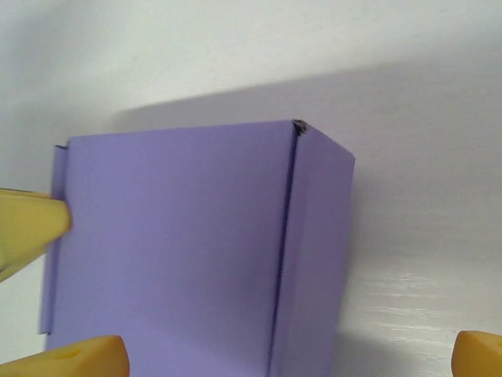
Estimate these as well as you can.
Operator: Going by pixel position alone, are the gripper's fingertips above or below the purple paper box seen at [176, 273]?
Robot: In the picture, the gripper's fingertips are below the purple paper box seen at [176, 273].
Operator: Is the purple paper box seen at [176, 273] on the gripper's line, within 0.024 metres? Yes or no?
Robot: no
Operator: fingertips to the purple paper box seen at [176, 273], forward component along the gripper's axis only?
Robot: That'd be 0.037 metres.
